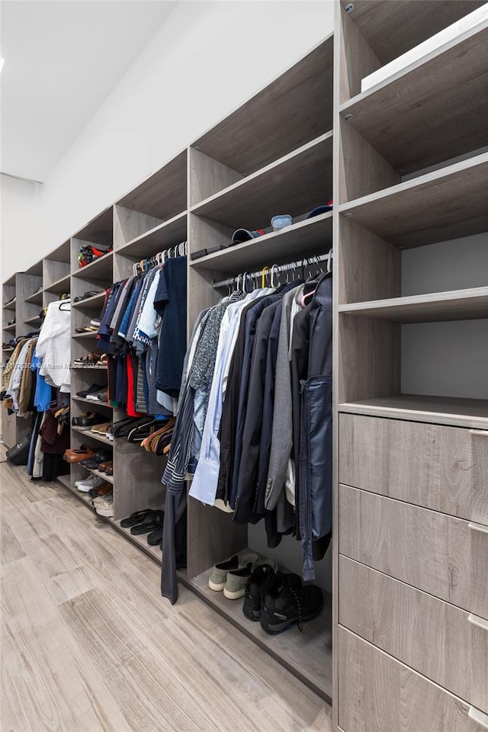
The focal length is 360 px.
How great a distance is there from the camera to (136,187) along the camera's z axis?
2.00 m

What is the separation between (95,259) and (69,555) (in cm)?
199

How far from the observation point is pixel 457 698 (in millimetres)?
817

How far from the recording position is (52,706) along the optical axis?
1169mm

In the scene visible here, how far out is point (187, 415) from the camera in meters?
1.45

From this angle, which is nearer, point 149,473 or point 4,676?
point 4,676

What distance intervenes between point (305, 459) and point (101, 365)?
6.37ft

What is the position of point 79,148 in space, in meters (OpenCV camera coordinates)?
(-1.70, -2.25, 3.69)

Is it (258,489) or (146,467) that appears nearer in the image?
(258,489)

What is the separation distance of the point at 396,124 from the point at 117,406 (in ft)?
6.41

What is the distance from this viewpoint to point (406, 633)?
2.94 feet

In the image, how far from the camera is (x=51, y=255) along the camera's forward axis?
3.36 meters

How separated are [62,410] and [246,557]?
207cm

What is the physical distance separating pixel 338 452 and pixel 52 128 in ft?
14.2

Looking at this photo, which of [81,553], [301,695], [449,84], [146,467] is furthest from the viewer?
[146,467]

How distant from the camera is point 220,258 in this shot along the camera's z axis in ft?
5.25

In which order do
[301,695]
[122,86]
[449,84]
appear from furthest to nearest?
[122,86] → [301,695] → [449,84]

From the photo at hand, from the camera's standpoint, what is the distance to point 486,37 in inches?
31.6

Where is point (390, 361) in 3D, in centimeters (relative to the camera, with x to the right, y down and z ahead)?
(53, -2, 129)

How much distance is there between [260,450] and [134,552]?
141 centimetres

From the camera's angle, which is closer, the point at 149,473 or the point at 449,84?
the point at 449,84

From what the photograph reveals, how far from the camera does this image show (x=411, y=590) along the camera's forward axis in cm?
89

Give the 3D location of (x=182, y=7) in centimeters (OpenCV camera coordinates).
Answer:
(-39, -229, 228)
